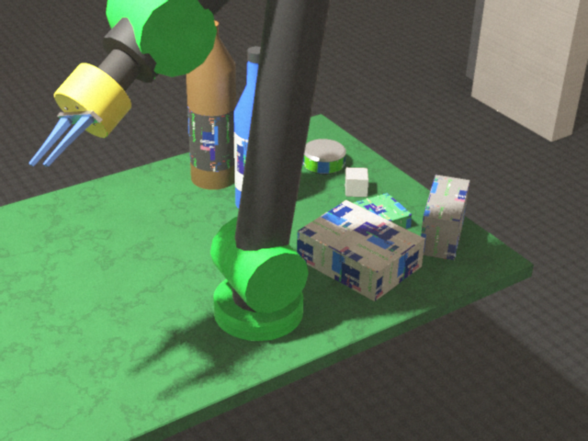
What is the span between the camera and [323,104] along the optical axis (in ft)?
12.030

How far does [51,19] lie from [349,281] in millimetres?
3207

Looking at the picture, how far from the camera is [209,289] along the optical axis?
151.0 cm

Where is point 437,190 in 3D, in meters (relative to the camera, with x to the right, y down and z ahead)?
(0.249, -0.052, 1.626)

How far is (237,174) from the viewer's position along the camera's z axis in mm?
1670

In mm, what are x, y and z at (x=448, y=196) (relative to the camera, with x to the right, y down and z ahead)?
(266, -42, 1612)

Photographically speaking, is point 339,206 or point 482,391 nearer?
point 339,206

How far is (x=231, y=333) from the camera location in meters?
1.413

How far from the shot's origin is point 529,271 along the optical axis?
5.228 feet

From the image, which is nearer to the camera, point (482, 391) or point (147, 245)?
point (147, 245)

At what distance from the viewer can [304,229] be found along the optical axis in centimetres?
155.5

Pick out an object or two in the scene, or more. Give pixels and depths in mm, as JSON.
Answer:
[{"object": "can", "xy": [324, 156], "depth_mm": 1802}, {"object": "box", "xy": [360, 249], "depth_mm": 1511}]

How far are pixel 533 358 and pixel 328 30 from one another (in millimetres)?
2230

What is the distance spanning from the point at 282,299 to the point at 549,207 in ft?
6.258

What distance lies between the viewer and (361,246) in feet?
4.978

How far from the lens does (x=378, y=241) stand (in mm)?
1531

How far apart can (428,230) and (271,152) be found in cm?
40.7

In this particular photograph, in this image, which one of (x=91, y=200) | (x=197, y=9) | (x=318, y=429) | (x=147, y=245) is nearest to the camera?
(x=197, y=9)
